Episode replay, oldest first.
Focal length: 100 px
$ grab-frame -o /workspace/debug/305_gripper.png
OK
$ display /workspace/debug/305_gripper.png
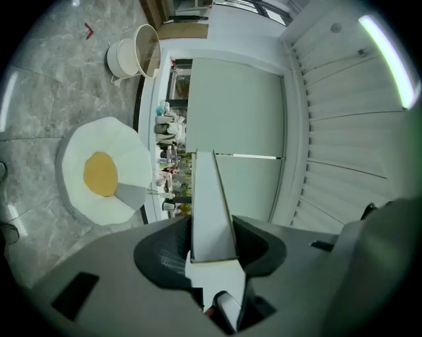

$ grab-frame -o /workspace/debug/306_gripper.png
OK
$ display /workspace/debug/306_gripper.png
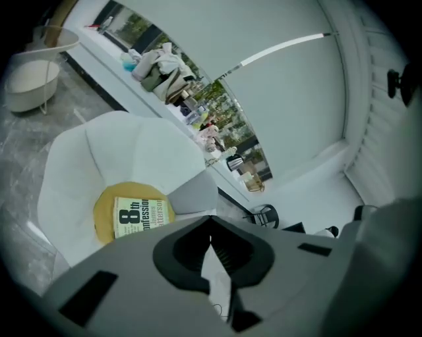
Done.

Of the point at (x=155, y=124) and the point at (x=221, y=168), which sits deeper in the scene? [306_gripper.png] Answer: the point at (x=221, y=168)
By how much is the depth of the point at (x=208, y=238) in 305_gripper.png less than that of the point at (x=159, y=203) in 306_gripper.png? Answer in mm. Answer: 352 mm
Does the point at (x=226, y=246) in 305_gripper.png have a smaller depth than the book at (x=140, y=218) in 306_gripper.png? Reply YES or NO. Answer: YES
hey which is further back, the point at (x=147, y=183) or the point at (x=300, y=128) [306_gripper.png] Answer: the point at (x=300, y=128)
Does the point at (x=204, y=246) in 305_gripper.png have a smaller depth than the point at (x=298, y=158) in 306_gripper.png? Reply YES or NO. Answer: YES
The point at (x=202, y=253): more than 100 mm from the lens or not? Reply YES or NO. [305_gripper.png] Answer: NO
